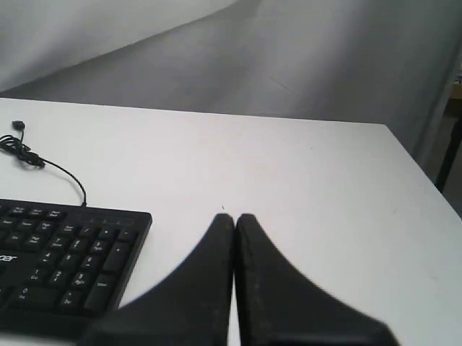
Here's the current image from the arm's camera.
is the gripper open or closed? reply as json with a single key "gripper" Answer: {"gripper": "closed"}
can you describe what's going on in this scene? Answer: a mostly bare white tabletop stands in front of a plain grey background. a black keyboard is partly in view on the left, with its black cable bundled up behind it. the dark tip of the gripper points in from the bottom of the view.
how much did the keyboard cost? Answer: i can't tell its price from the photo.
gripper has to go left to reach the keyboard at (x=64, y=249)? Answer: Yes.
